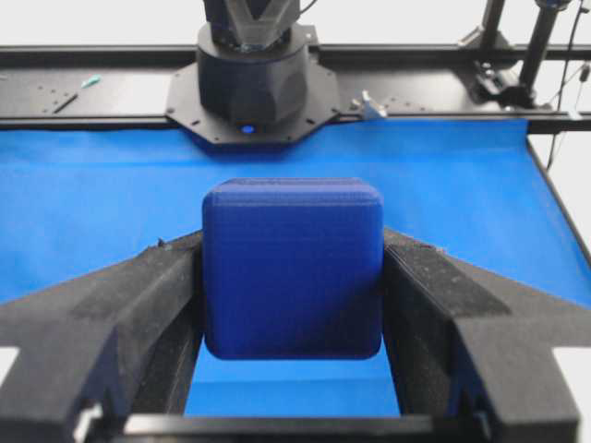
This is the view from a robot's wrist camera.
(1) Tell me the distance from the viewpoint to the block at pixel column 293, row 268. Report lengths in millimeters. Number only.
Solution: 151
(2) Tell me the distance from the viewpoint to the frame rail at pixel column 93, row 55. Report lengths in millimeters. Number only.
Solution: 760
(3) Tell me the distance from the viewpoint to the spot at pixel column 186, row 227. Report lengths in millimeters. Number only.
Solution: 551
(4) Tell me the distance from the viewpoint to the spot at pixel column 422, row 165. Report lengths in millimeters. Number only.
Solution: 625
